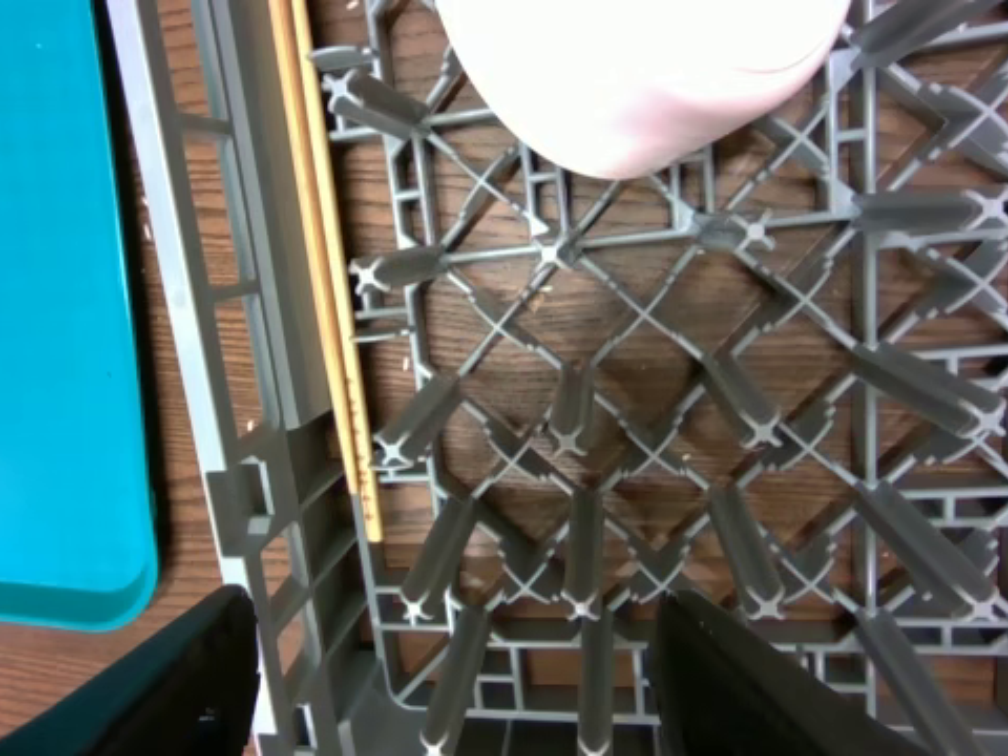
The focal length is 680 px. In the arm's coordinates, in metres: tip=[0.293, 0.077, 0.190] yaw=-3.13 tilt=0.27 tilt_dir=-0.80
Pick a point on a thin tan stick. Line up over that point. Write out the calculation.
Thin tan stick: at (324, 276)
Spot straight below the gripper: (544, 358)
Offset right in the image ≈ -0.086 m
Offset up in the image ≈ 0.033 m
Image right, in the arm's axes = (cos(yaw), sin(yaw)) = (cos(-3.13), sin(-3.13)) = (-1.000, -0.012)
Image up, in the arm's axes = (-sin(yaw), cos(yaw)) = (0.012, -1.000)
Move = offset right · image right + offset up · image up = -0.086 · (-1.000, -0.012) + 0.033 · (0.012, -1.000) = (0.086, -0.032) m
Target = tip + move = (0.293, 0.077) + (0.086, -0.032) = (0.379, 0.045) m
Distance to move = √(0.086² + (-0.032)²) = 0.092 m
Lined up already (within 0.02 m)? 0.092 ≥ 0.02, so no
